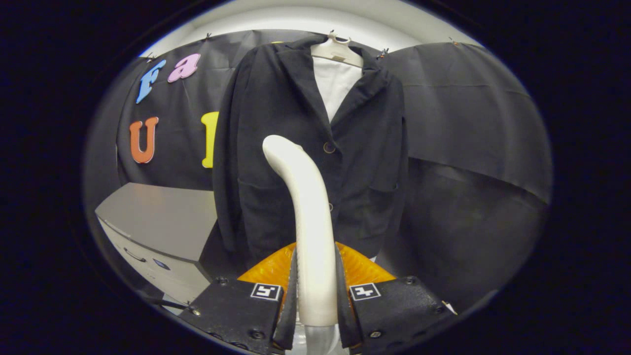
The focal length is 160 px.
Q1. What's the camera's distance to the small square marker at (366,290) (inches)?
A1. 2.4 inches

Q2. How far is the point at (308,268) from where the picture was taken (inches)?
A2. 3.7 inches

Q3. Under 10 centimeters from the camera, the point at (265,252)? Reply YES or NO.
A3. NO

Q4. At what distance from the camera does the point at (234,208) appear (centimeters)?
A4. 27.7 centimeters

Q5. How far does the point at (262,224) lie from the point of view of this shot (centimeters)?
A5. 26.3 centimeters

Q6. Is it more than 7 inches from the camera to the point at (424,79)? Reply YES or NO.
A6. YES

